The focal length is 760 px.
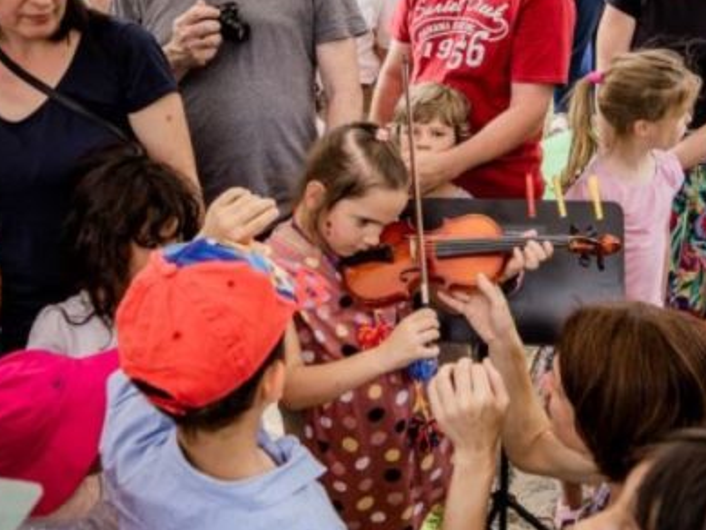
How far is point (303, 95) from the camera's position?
2.46 m

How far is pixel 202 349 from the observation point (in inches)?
49.9

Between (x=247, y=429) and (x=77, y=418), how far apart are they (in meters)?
0.41

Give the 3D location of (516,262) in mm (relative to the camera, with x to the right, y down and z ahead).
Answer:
(447, -11, 2033)

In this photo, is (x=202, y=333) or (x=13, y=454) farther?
(x=13, y=454)

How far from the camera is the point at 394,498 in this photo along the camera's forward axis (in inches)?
85.1

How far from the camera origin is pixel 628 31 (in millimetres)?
2903

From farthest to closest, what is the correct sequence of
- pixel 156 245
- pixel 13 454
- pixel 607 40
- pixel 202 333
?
1. pixel 607 40
2. pixel 156 245
3. pixel 13 454
4. pixel 202 333

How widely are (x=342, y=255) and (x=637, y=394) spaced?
2.77ft

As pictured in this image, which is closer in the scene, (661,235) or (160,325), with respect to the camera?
(160,325)

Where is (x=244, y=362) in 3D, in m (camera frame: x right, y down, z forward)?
(-0.18, 0.16, 1.30)

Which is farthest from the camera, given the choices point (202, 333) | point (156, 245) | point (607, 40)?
point (607, 40)

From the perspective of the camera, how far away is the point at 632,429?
4.83ft

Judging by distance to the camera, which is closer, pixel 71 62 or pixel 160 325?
pixel 160 325

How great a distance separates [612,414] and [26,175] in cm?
149

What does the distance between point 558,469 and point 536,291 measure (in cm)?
53

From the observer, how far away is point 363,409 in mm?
2069

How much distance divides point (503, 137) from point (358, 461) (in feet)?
3.79

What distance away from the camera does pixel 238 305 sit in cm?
131

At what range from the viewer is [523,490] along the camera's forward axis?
3.16m

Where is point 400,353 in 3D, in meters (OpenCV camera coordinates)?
(0.11, 0.19, 1.66)

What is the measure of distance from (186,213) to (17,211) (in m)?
0.44

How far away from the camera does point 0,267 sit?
2.11 metres
